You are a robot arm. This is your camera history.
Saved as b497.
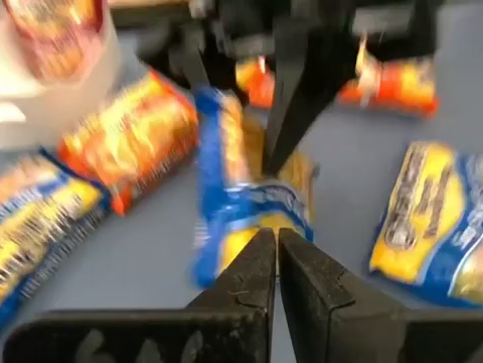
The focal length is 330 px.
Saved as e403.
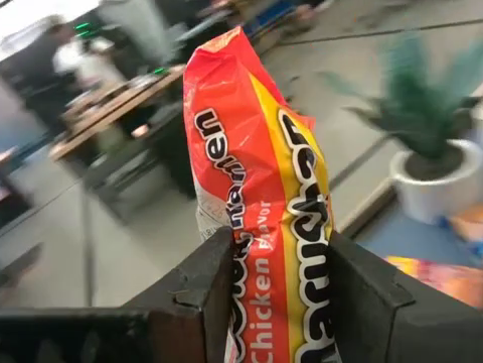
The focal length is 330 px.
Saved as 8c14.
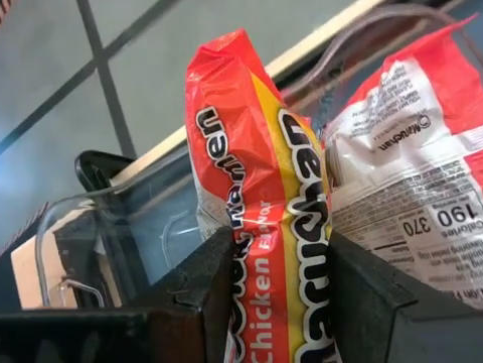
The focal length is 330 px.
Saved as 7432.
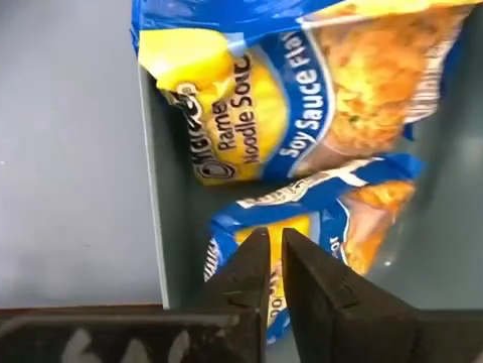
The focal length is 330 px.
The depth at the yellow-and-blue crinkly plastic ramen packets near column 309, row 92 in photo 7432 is 4.9 inches.
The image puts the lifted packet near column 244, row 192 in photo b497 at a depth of 5.9 inches.
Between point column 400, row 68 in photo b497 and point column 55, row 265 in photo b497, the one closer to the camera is point column 55, row 265 in photo b497.
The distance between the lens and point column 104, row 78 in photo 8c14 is 60.9 inches.
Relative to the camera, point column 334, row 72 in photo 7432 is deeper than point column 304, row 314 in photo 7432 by 1.8 inches.
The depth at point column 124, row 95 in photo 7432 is 7.2 inches.
